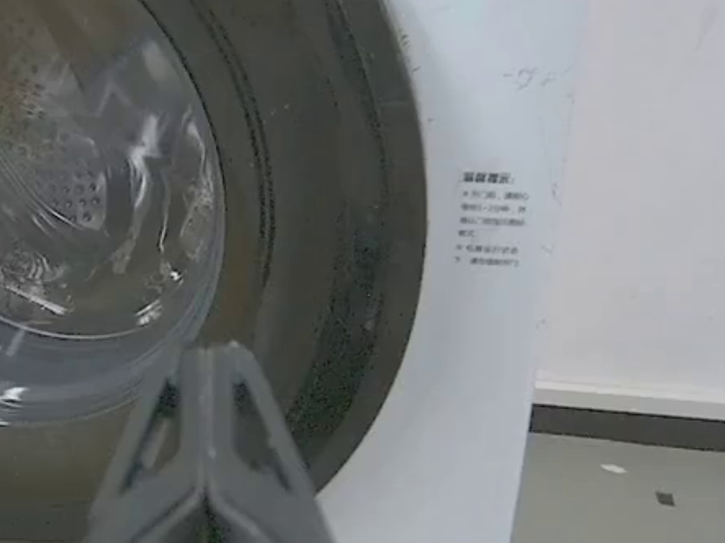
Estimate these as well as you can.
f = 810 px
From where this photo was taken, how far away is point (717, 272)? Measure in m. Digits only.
0.915
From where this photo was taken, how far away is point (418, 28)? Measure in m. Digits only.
0.363
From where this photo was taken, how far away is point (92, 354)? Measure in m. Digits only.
0.495
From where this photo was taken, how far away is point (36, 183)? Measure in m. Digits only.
0.463
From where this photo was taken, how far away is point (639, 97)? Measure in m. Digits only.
0.847
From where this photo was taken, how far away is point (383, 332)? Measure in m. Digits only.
0.378
